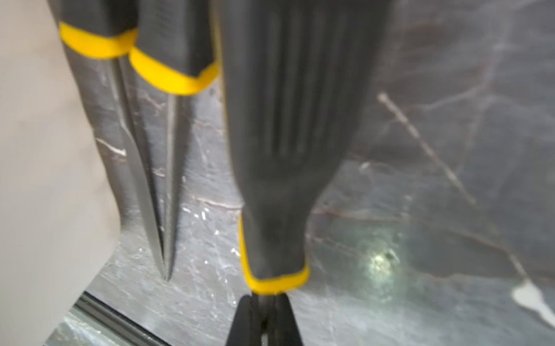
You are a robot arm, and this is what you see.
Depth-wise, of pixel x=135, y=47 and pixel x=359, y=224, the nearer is pixel x=135, y=47.
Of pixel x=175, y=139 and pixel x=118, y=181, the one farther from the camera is pixel x=118, y=181.
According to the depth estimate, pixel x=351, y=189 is 0.07 meters from the camera.
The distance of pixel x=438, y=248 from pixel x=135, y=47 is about 0.08 meters.
